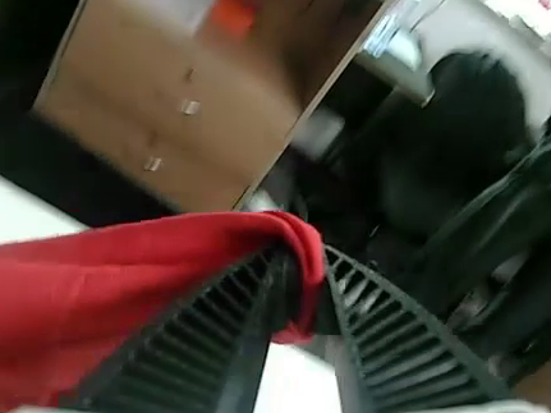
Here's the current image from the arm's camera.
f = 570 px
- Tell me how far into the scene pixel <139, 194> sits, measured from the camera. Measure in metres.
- Approx. 1.67 m
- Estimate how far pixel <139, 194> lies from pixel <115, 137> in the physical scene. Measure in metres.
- Approx. 0.23 m
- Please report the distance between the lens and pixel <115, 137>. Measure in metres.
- Approx. 1.49 m
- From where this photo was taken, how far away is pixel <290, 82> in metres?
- Approx. 1.44 m
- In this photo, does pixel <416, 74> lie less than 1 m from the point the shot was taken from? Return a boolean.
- False
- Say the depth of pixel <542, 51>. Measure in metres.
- Approx. 2.10 m
